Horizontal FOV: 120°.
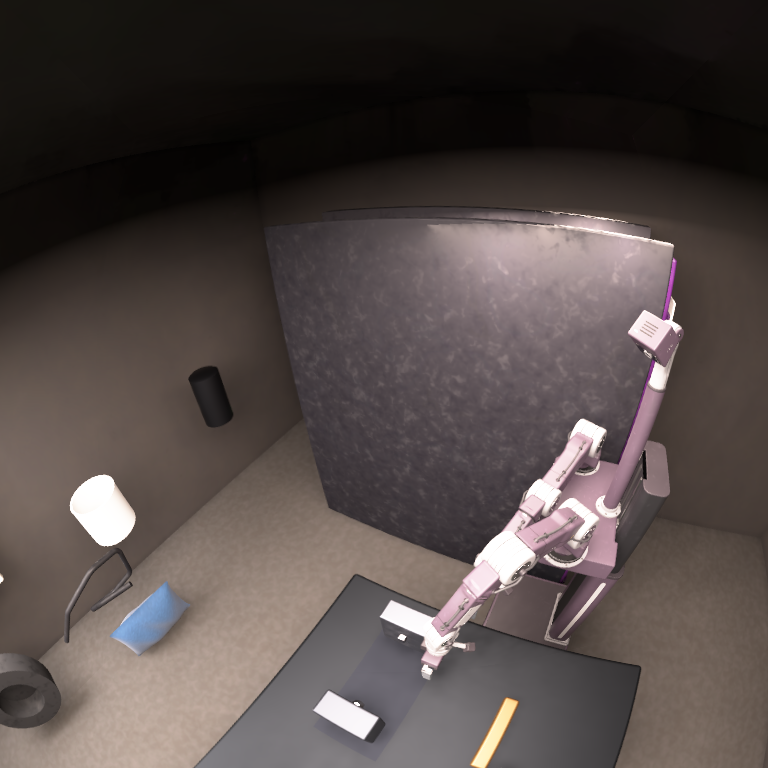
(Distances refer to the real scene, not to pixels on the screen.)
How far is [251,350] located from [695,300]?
2892mm

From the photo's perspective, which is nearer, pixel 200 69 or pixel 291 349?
pixel 200 69

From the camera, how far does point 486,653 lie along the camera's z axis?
892 mm

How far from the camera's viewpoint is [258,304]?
103.91 inches

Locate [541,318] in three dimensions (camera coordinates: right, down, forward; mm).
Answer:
(506, -210, 1093)

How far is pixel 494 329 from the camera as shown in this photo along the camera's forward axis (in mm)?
1200

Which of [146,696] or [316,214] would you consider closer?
[146,696]

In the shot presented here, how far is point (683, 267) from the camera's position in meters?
1.284

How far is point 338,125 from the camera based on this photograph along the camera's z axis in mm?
1799

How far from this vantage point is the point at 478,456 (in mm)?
1517

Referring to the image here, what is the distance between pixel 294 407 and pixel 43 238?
2459mm

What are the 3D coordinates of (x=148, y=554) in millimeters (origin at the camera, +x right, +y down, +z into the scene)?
(-1688, 1222, 2057)

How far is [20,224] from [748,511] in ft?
15.140

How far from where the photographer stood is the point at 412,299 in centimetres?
130.6

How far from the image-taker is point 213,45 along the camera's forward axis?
0.579 meters

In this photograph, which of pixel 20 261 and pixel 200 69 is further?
pixel 20 261

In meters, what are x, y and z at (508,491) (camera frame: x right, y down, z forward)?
(0.555, 0.480, 1.527)

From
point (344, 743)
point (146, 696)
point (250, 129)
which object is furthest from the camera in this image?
point (250, 129)

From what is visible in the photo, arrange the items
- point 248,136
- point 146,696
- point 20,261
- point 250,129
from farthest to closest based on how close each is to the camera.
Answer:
1. point 248,136
2. point 250,129
3. point 146,696
4. point 20,261

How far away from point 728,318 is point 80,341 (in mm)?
3382

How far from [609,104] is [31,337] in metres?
2.994

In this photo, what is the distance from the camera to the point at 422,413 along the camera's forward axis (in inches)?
61.34

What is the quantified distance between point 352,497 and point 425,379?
109.7 cm
